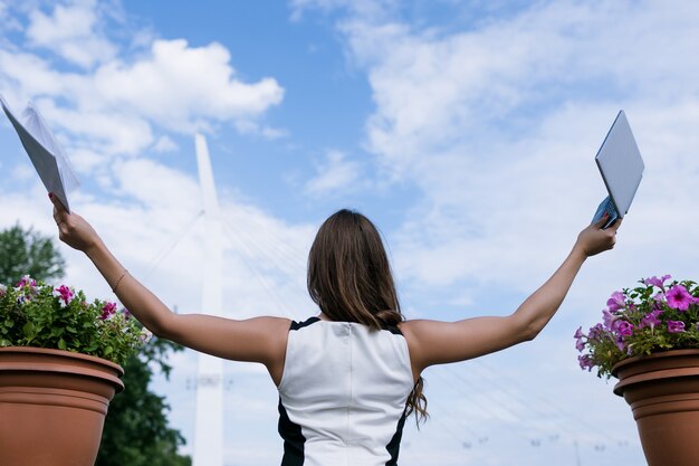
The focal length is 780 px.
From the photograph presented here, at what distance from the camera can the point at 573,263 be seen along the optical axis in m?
2.20

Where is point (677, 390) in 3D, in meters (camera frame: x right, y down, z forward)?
(1.15, 0.55, 2.74)

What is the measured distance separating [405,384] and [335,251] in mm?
381

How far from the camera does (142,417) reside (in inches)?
805

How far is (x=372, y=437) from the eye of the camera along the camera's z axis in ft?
6.15

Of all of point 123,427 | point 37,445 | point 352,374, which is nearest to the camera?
point 352,374

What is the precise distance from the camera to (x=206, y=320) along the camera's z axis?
1.90 m

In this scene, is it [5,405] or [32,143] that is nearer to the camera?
[32,143]

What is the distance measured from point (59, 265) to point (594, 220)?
21.7 m

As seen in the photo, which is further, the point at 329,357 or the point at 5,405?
the point at 5,405

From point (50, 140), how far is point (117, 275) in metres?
0.44

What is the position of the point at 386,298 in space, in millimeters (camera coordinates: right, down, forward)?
(97, 172, 2037)

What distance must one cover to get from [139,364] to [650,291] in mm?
18938

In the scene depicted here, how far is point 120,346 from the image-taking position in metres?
3.09

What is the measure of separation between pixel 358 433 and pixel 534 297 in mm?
592

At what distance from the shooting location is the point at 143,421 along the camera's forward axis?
20.6 metres

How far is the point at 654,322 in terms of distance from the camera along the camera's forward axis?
282 cm

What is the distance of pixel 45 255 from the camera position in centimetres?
2161

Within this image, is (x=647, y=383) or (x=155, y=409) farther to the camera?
(x=155, y=409)

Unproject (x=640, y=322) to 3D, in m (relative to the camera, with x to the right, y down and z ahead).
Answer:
(1.06, 0.33, 2.86)

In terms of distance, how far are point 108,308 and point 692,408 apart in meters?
2.23

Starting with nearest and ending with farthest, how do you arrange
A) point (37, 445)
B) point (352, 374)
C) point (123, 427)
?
point (352, 374), point (37, 445), point (123, 427)

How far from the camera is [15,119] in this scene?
6.39 ft
